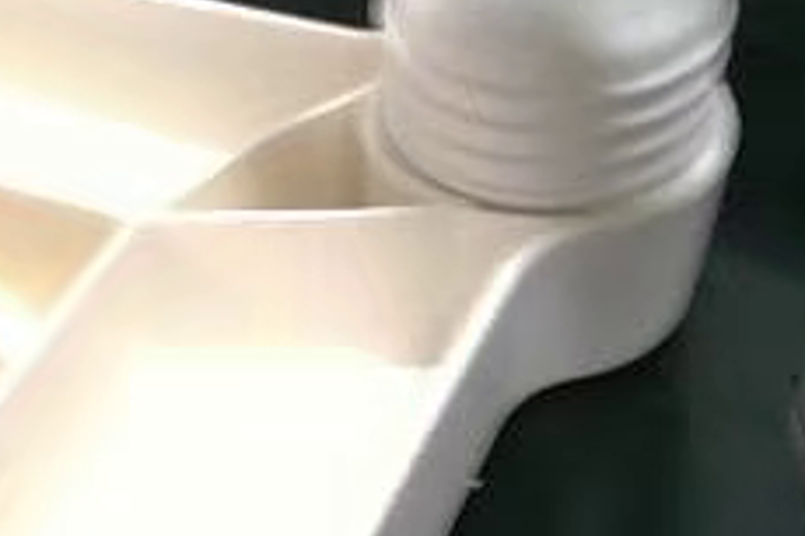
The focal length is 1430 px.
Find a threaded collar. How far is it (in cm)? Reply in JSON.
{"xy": [561, 82], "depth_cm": 16.8}
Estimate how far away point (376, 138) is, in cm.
19.1
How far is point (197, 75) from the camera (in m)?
0.220
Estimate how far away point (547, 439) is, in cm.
20.1
